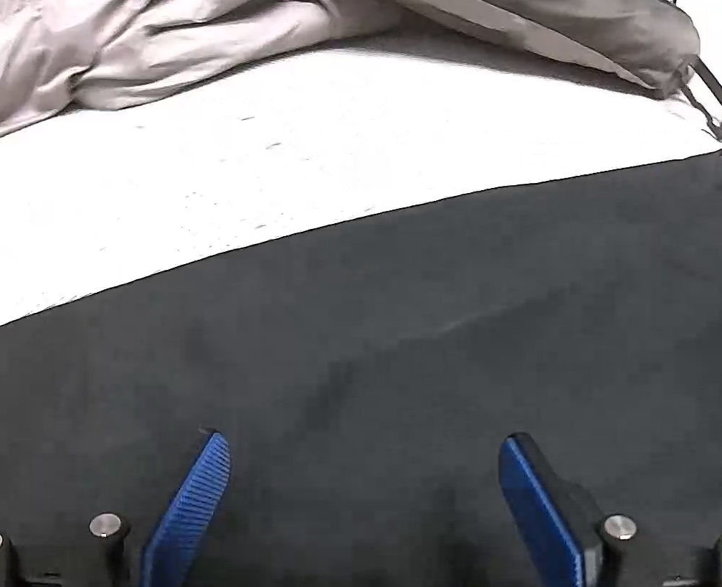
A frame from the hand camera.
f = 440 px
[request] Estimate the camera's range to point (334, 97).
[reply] Roughly 44.5 cm from the viewpoint.
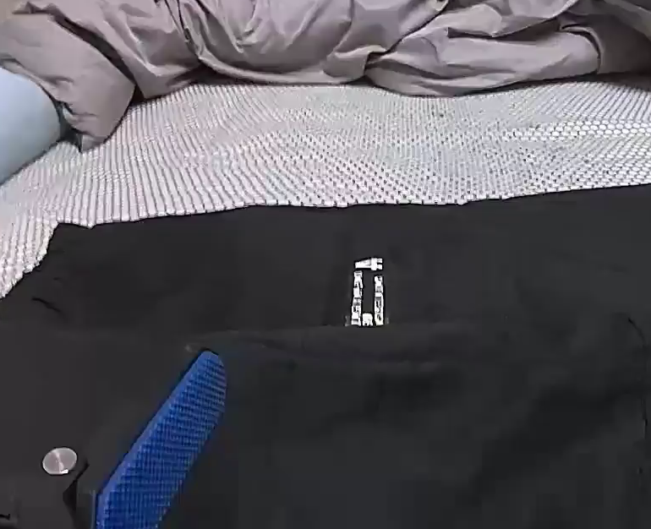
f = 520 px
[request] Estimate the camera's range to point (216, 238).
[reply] Roughly 38.7 cm from the viewpoint.
